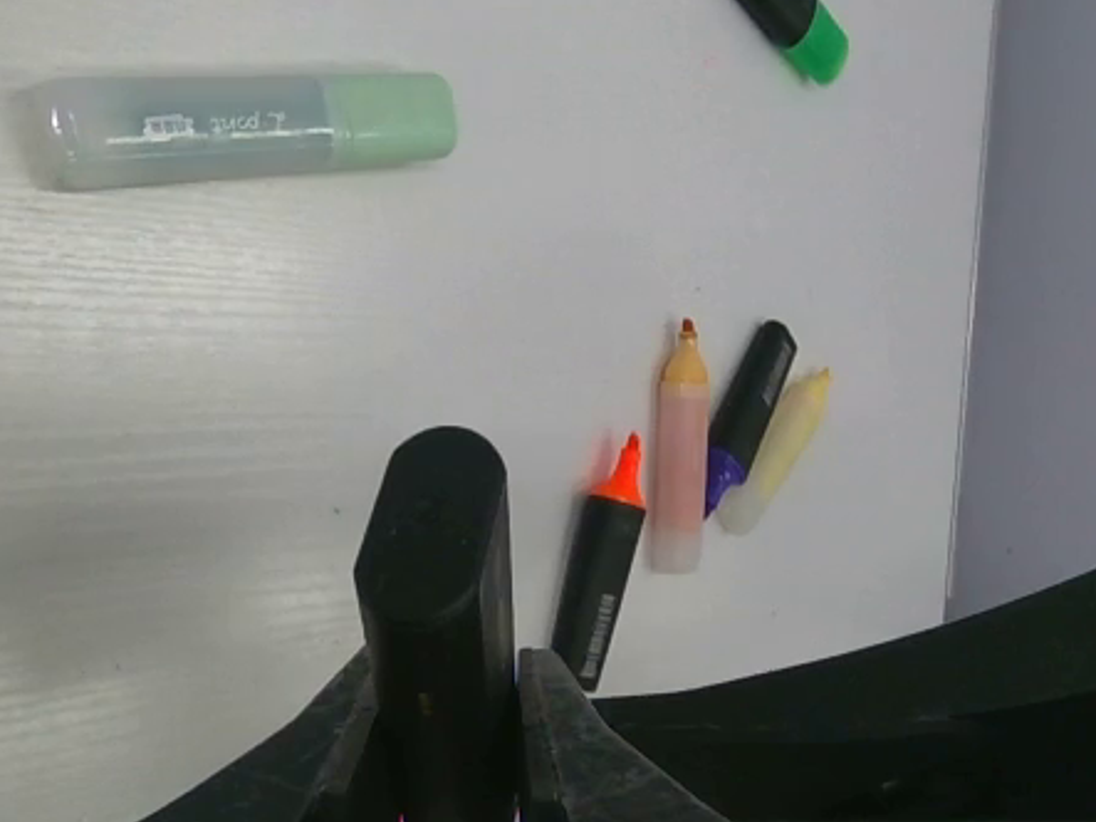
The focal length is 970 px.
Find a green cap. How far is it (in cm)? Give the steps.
Position in the image: (389, 117)
Opposite edges: (386, 75), (396, 163)
Span in pixels = √((396 - 386)² + (163 - 75)²) = 89 px
True span ≈ 2.4 cm
Depth = focal length · true span / span in pixels = 970 · 2.4 / 89 = 26.2 cm
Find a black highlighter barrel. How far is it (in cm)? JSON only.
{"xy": [434, 592], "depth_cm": 9.4}
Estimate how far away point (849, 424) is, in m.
0.508
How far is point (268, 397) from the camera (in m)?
0.271
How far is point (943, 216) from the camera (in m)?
0.551
